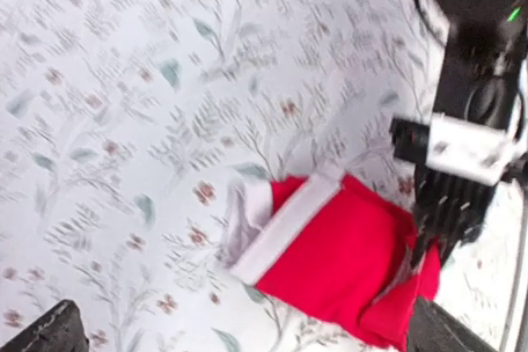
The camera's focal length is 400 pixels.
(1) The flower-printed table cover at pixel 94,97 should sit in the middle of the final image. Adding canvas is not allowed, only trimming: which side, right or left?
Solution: right
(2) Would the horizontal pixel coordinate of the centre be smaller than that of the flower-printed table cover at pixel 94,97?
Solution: no
